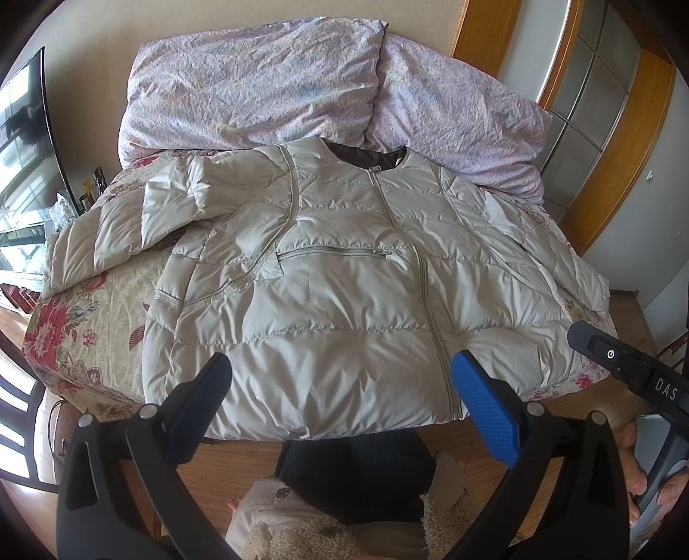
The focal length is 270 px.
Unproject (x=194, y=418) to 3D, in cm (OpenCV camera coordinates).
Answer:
(-4.9, 4.6, 6.8)

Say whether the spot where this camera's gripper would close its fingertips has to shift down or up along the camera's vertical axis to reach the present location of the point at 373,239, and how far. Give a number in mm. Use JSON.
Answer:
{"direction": "up", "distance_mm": 83}

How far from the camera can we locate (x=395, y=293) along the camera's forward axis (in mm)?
259

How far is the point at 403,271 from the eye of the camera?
28.3 cm

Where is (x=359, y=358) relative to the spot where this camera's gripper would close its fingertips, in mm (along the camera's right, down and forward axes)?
(14, 28, 76)

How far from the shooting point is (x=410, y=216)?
0.41 m

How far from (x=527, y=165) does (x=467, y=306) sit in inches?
22.90

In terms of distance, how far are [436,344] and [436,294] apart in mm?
69

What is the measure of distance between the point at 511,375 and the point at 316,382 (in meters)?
0.21

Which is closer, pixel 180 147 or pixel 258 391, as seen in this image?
pixel 258 391

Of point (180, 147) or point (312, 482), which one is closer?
point (312, 482)

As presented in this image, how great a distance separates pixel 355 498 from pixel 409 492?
0.08 meters

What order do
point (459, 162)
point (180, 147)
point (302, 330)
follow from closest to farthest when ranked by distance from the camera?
point (302, 330), point (180, 147), point (459, 162)

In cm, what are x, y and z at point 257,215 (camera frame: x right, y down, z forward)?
(-11.1, -8.5, 32.7)

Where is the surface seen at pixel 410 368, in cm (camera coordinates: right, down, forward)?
(5.7, 7.4, 20.7)

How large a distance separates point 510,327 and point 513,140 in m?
0.55

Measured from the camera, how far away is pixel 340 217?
12.54 inches

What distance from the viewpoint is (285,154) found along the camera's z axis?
1.491 ft

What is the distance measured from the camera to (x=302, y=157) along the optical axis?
1.484ft

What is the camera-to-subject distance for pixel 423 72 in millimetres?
452

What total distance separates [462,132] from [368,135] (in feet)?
0.74

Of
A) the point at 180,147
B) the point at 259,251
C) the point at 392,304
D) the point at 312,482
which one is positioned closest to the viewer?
the point at 392,304

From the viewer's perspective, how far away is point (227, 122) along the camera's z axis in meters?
0.45

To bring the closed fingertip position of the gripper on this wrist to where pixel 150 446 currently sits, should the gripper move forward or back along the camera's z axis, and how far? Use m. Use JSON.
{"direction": "back", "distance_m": 0.085}

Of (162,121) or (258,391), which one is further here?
(162,121)

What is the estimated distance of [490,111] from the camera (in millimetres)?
473

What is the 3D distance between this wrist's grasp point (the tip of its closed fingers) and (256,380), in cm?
9.2
